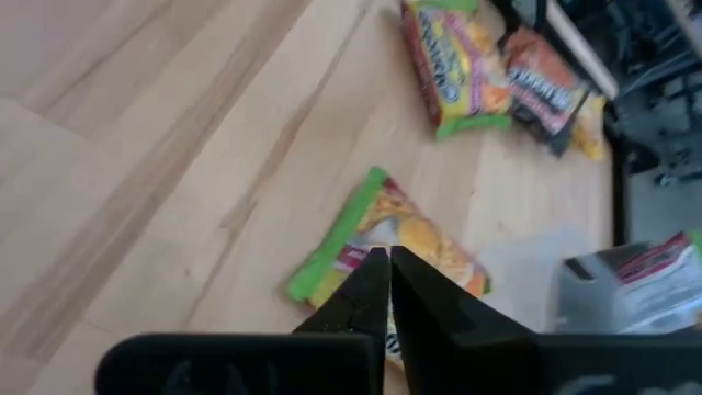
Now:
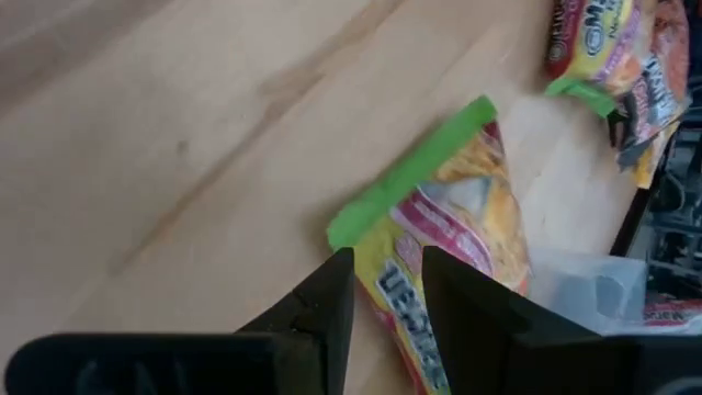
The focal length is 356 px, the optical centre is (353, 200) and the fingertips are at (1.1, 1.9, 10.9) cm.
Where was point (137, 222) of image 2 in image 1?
[174, 322]
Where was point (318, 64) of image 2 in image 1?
[251, 196]
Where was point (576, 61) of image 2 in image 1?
[445, 111]
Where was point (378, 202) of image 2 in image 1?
[322, 261]
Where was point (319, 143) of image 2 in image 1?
[268, 240]
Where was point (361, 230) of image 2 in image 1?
[315, 283]
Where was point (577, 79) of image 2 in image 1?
[457, 119]
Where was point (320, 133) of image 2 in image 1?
[267, 234]
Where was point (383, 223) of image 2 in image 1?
[330, 273]
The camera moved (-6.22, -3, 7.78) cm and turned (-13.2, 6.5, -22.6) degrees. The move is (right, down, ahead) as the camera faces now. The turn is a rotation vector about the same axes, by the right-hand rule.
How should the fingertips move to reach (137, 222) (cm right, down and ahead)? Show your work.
Match in image 1: (174, 322)
Lens distortion: small
Without the rotation = (174, 322) rotated by (13.2, -6.5, 22.6) degrees = (108, 155)
Parallax in y = 155 − 222 = -67 px
Pixels from centre = 155 − 200 = -45 px
Depth = (focal length × move down − pixels from centre × move ahead) / parallax = (356 × (-3) − (-45) × 7.78) / (-67) = (-1068 − (-350.1)) / (-67) = -717.9 / (-67) = 10.7 cm
Right of the camera = (x − centre x) × depth / focal length = (137 − 353) × 10.7 / 356 = -6.5 cm
Down from the camera = (y − centre y) × depth / focal length = (222 − 200) × 10.7 / 356 = 0.7 cm
From the fingertips = (right, down, depth) − fingertips = (-6.5, 0.7, 10.7) − (1.1, 1.9, 10.9) = (-7.6, -1.2, -0.2) cm
Between the fingers? no
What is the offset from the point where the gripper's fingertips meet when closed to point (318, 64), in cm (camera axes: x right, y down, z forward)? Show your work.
Match in image 1: (251, 196)
Lens distortion: small
Without the rotation = (251, 196) rotated by (13.2, -6.5, 22.6) degrees = (228, 61)
Parallax in x = 228 − 318 = -90 px
Pixels from centre = 228 − 353 = -125 px
Depth = (focal length × move right − pixels from centre × move ahead) / parallax = (356 × (-6.22) − (-125) × 7.78) / (-90) = (-2214.32 − (-972.5)) / (-90) = -1241.82 / (-90) = 13.8 cm
Right of the camera = (x − centre x) × depth / focal length = (318 − 353) × 13.8 / 356 = -1.4 cm
Down from the camera = (y − centre y) × depth / focal length = (64 − 200) × 13.8 / 356 = -5.3 cm
From the fingertips = (right, down, depth) − fingertips = (-1.4, -5.3, 13.8) − (1.1, 1.9, 10.9) = (-2.5, -7.2, 2.9) cm
Between the fingers? no
